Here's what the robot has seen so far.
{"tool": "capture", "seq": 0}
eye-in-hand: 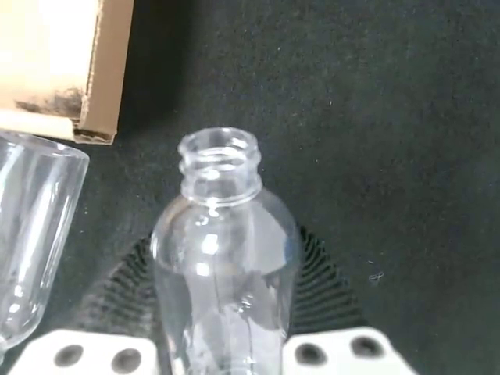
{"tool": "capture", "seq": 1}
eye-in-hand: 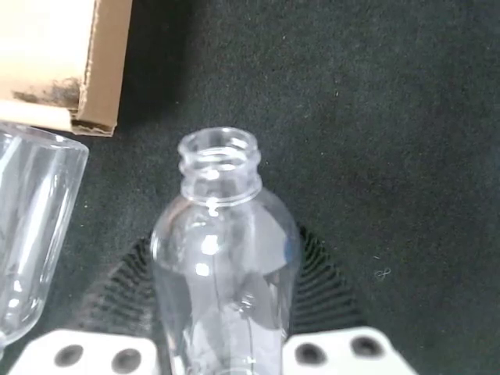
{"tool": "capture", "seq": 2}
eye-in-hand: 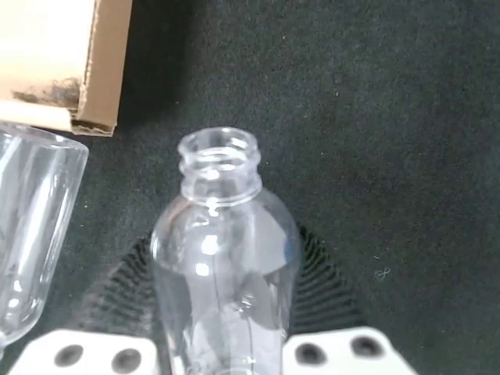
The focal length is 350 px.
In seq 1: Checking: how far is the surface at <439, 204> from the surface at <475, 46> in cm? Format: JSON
{"result_cm": 8.2}
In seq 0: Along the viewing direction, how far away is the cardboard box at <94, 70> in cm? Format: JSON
{"result_cm": 13.0}
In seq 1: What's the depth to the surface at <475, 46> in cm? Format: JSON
{"result_cm": 17.9}
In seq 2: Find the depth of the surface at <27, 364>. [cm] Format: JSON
{"result_cm": 7.7}
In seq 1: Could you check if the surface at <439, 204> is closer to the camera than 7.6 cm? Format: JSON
{"result": false}
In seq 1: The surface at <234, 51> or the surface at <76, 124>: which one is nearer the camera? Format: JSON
{"result": "surface at <76, 124>"}
